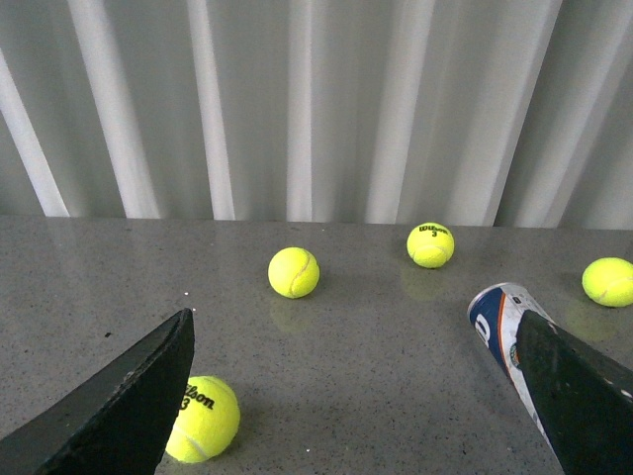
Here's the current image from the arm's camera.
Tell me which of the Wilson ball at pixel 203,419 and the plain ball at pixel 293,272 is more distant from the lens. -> the plain ball
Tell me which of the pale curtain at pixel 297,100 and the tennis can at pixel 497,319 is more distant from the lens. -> the pale curtain
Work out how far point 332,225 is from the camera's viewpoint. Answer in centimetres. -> Somewhere near 71.6 cm.
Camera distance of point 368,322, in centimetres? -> Maybe 49.9 cm.
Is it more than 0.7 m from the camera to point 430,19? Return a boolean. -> false
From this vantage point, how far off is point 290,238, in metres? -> Its depth is about 0.666 m.
